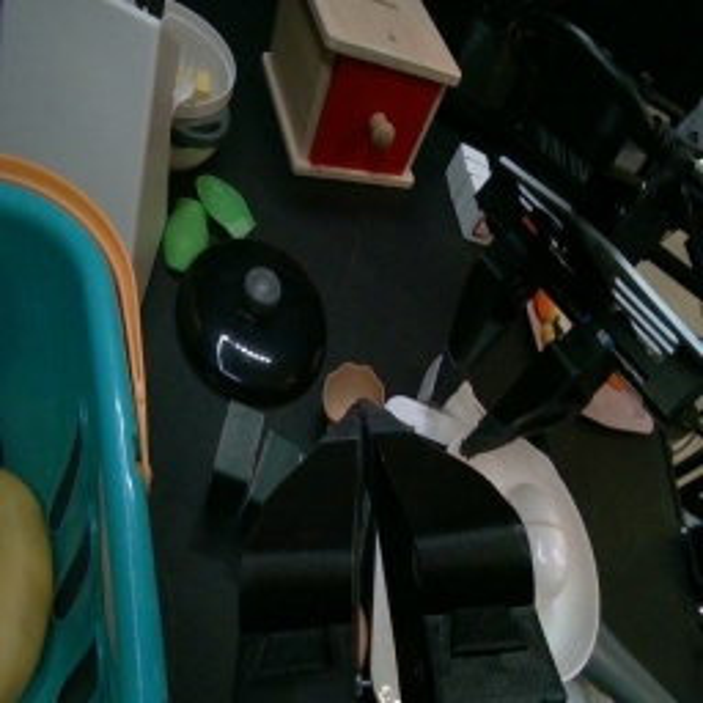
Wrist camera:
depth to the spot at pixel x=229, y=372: 11.7 inches
